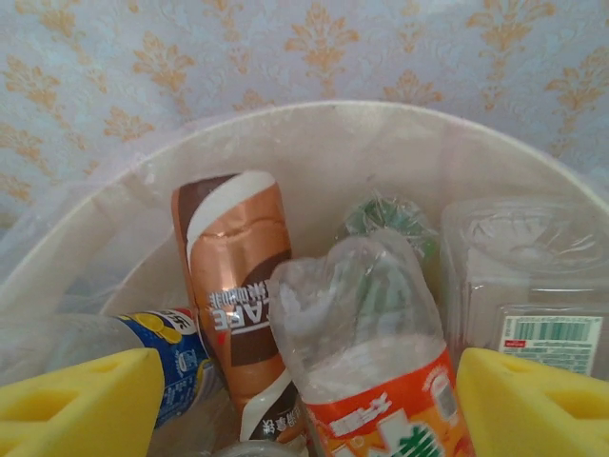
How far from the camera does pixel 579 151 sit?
1.169 ft

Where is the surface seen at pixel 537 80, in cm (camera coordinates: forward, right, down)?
(30.8, 19.2, -12.1)

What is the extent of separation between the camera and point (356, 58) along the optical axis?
0.31 metres

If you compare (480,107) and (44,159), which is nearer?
(480,107)

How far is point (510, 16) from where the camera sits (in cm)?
27.4

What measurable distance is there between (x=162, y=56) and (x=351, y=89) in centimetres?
16.9

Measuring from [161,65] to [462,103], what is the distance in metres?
0.27

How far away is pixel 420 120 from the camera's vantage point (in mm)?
184

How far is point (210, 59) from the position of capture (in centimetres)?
32.2

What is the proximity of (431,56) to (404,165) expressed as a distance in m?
0.15

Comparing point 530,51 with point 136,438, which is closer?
point 136,438

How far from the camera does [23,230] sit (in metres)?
0.55

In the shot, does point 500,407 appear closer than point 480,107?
Yes

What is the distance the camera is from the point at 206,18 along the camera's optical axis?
29.6 centimetres

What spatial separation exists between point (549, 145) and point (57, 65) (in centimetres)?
46.9

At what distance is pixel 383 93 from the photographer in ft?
1.09

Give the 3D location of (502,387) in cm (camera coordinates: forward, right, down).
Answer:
(7.4, 3.9, 3.2)
